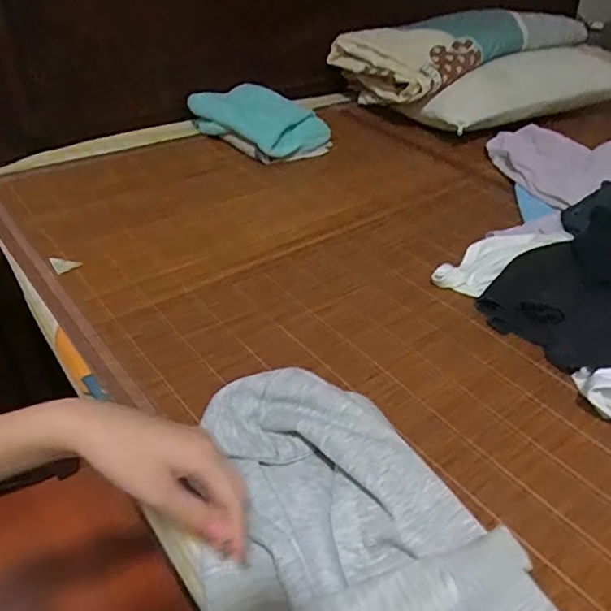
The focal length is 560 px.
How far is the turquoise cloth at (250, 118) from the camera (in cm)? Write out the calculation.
Opposite edges: (195, 93), (323, 154)
Real size ~ 26.8 cm
Apparent size = sqrt((323 - 195)**2 + (154 - 93)**2) = 142 px
Depth = focal length * real size / apparent size = 560 * 26.8 / 142 = 105.7 cm
